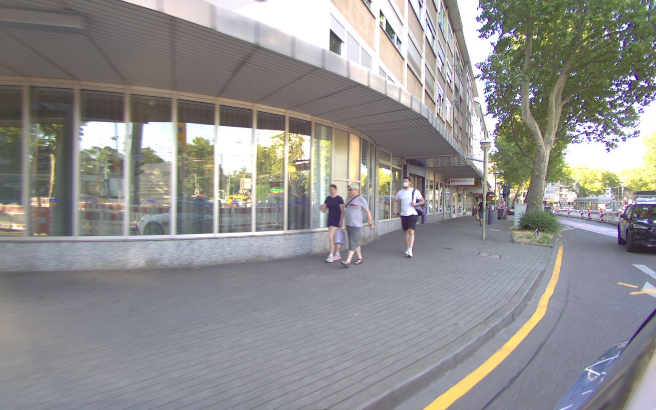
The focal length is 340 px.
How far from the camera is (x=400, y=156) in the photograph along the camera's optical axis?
48.1 feet

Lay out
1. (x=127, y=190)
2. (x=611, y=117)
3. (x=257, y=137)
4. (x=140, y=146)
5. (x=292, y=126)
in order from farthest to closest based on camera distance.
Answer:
(x=611, y=117) > (x=292, y=126) > (x=257, y=137) > (x=140, y=146) > (x=127, y=190)

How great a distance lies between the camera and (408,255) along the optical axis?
8321 millimetres

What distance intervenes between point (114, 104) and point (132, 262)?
8.89 feet

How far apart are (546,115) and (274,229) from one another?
18.9 meters

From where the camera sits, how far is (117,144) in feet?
19.7

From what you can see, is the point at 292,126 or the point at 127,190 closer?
the point at 127,190

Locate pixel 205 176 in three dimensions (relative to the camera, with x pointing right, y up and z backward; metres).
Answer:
(-2.27, 0.45, -6.51)

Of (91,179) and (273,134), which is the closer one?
(91,179)

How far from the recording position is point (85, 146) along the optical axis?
589 centimetres

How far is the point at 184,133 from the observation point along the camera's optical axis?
637cm

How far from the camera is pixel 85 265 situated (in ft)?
18.4

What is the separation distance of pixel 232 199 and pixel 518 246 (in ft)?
31.7

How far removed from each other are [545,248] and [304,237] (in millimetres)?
8734

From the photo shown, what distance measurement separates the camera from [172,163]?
6.00m

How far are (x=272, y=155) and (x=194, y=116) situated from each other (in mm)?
1713

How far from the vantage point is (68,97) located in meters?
5.85

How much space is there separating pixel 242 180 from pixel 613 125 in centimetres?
2971

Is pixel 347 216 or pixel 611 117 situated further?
pixel 611 117

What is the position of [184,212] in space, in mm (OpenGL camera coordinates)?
(-2610, -211, -6354)

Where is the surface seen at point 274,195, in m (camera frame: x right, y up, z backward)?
(-1.07, 0.12, -7.32)

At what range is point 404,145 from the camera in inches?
472

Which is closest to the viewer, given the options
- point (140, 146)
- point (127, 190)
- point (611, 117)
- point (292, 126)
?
point (127, 190)
